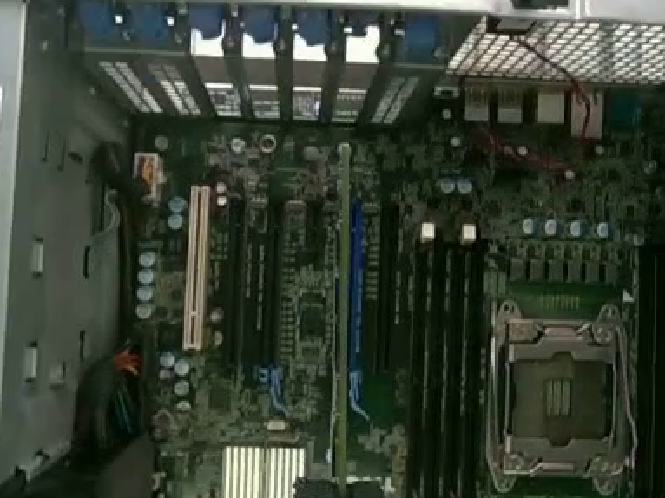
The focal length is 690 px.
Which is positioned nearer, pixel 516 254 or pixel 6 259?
pixel 6 259

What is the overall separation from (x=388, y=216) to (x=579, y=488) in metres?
0.181

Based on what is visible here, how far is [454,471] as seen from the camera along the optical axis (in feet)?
1.211

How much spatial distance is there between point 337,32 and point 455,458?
0.232m

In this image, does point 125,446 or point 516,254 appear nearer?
point 125,446

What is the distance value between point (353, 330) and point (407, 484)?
0.087m

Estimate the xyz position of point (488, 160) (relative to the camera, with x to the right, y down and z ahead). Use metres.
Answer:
(0.086, -0.049, 0.381)

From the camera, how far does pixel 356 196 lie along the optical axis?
0.375m

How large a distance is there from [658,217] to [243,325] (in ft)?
0.777

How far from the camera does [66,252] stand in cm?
27.9

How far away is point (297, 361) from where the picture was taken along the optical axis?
370mm

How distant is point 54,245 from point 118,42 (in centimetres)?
8.4

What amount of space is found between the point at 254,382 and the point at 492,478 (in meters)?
0.138

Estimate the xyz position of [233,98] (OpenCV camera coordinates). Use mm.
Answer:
(-48, -73, 331)

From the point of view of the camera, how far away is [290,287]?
372 mm

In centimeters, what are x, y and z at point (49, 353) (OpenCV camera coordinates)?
(-11.2, 4.1, 26.4)

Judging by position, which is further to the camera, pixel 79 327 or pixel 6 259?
pixel 79 327

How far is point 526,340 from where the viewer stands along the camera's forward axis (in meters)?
0.374

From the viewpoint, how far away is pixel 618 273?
15.03 inches

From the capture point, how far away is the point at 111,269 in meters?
0.350

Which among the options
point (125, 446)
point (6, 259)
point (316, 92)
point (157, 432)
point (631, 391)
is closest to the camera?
point (6, 259)

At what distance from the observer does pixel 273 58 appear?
0.272 metres

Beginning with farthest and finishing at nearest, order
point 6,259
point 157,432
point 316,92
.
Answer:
1. point 157,432
2. point 316,92
3. point 6,259
